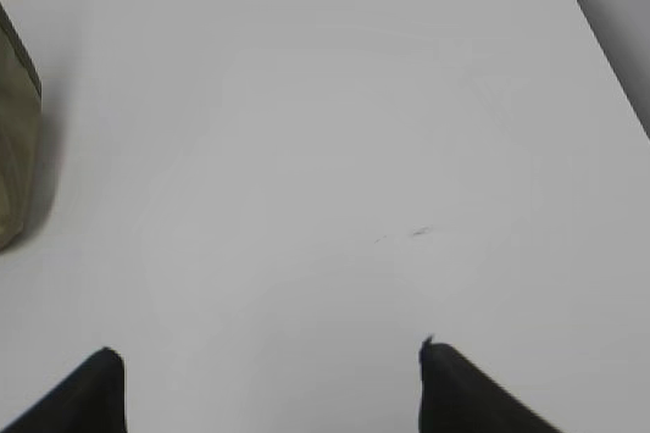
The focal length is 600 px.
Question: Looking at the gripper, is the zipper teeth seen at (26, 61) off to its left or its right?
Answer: left

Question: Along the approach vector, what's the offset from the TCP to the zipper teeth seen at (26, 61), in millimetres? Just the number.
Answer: 378

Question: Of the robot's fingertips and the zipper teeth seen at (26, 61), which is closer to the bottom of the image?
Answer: the robot's fingertips

